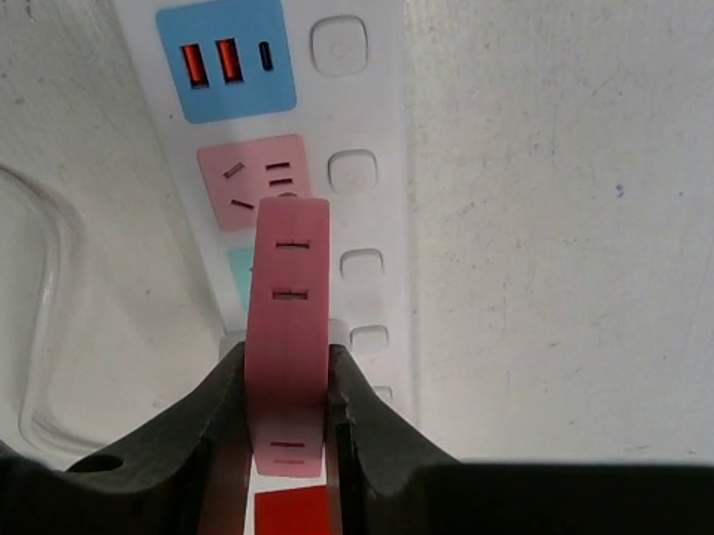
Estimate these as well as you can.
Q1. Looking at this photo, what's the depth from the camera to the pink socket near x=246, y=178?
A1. The depth is 18.9 centimetres.

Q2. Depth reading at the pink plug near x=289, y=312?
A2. Approximately 11.7 centimetres.

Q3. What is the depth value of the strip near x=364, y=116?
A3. The strip near x=364, y=116 sits about 18.0 centimetres away.

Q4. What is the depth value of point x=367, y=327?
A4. Around 24.3 centimetres.

